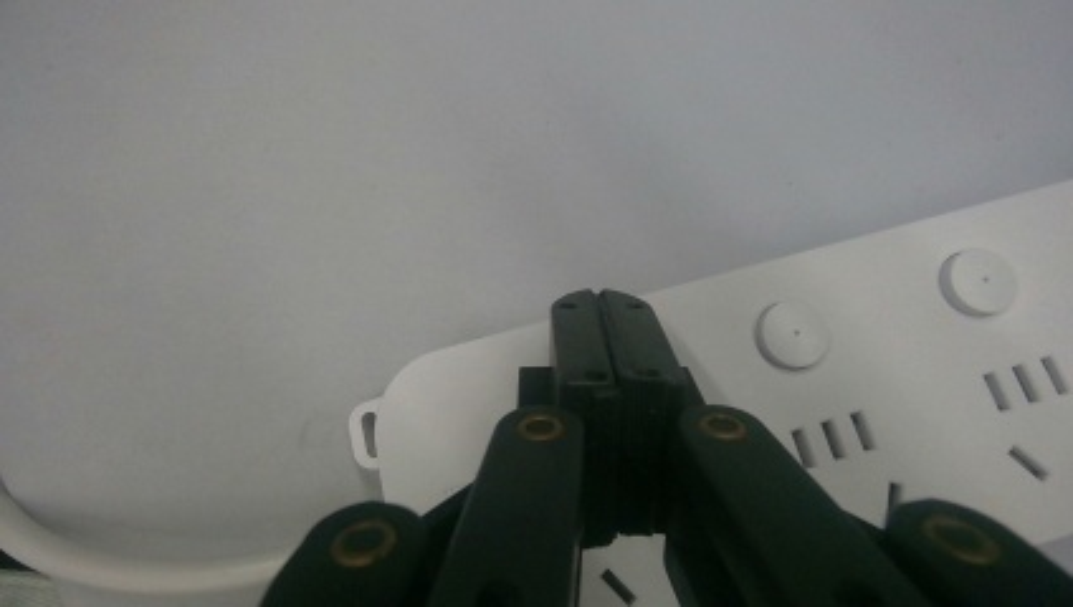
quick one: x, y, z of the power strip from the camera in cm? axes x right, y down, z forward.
7.3, 0.8, 11.4
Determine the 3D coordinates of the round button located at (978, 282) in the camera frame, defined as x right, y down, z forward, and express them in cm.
9.3, -0.4, 11.5
